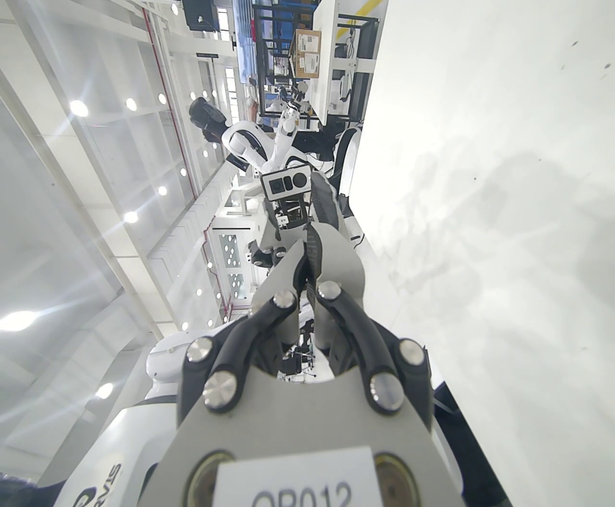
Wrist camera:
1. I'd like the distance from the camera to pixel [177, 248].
It's 187.1in away.
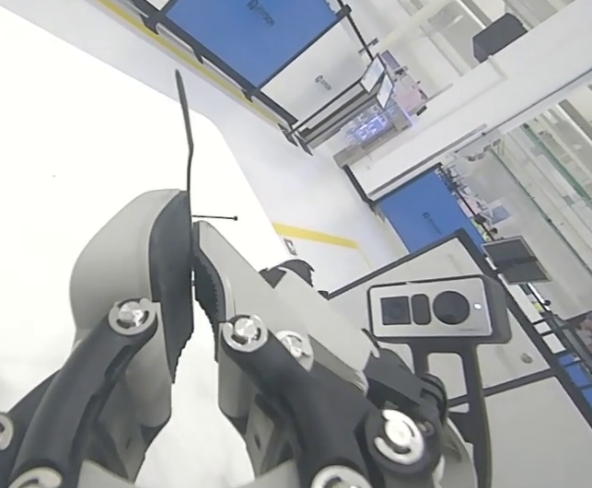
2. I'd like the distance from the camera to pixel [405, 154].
It's 163.4in away.
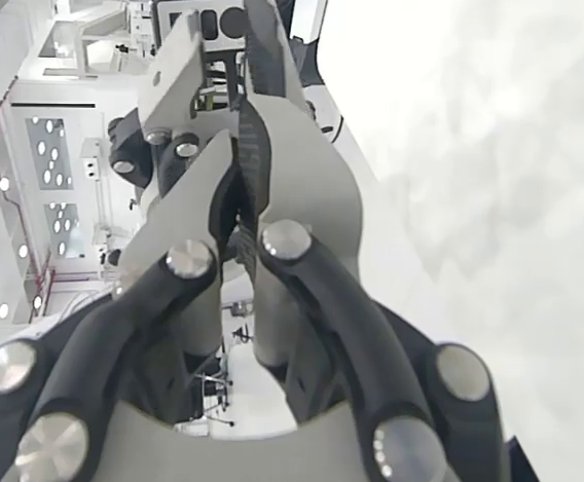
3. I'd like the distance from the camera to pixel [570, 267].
It's 9.4in away.
